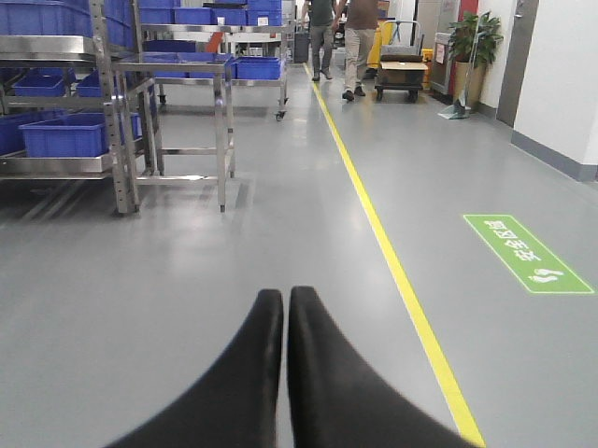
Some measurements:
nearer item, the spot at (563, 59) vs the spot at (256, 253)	The spot at (256, 253).
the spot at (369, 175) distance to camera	3.12 m.
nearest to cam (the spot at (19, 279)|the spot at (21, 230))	The spot at (19, 279).
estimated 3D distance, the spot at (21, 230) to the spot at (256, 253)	1.17 m.
